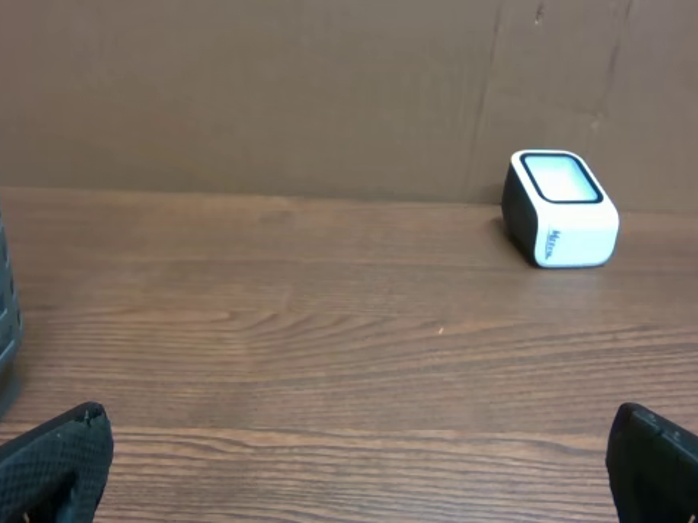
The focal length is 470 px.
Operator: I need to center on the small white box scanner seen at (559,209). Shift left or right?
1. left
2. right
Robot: 2. right
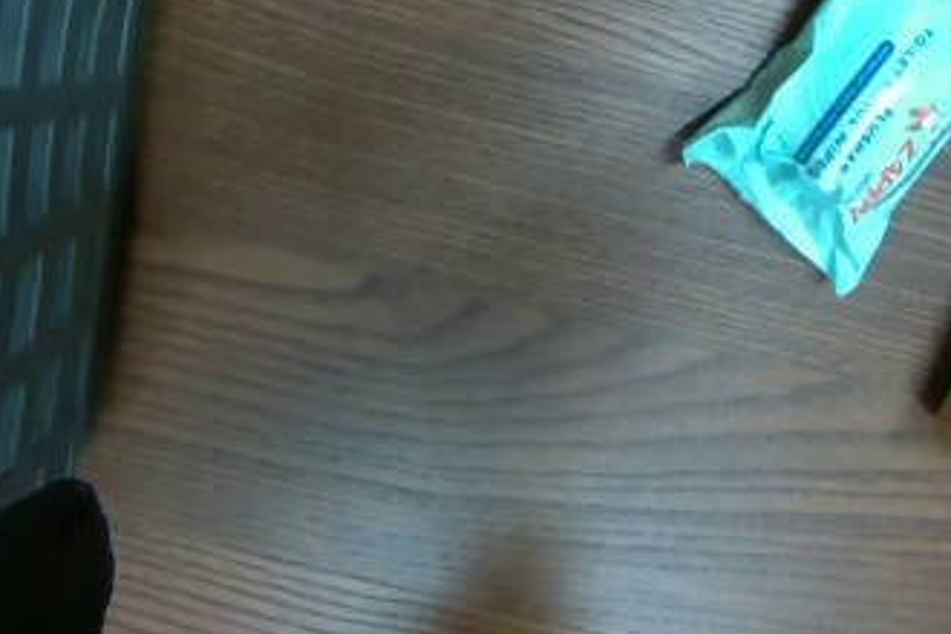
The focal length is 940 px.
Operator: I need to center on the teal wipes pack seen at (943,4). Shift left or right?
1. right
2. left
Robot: 1. right
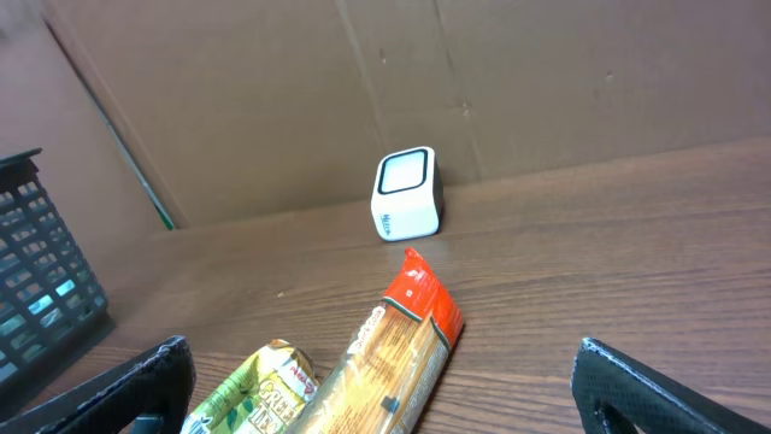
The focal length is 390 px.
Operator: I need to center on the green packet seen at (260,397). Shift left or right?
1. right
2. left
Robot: 2. left
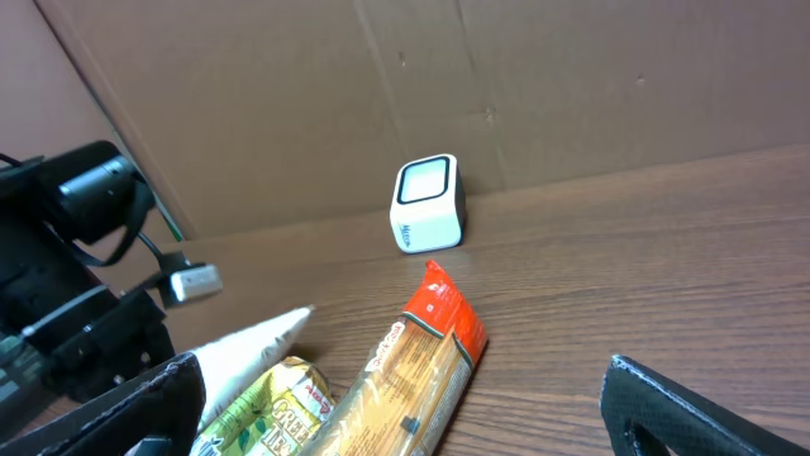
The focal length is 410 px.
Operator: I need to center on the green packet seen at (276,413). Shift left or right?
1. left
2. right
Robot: 1. left
